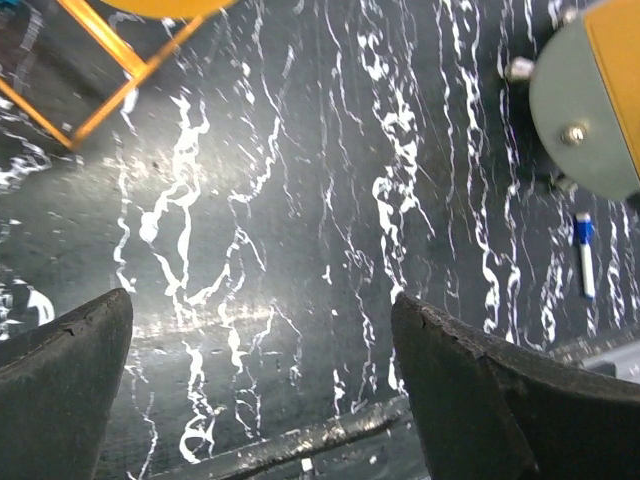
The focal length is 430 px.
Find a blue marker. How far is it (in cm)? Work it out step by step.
Position in the image: (582, 219)
Opposite edges: (583, 213), (586, 296)
Apparent size = sqrt((586 - 583)**2 + (296 - 213)**2) = 83 px
Physical size ~ 11.0 cm
Distance from the camera = focal length * physical size / apparent size = 430 * 11.0 / 83 = 57.0 cm
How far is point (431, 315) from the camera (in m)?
0.11
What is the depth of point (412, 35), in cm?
42.0
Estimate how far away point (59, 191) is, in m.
0.28
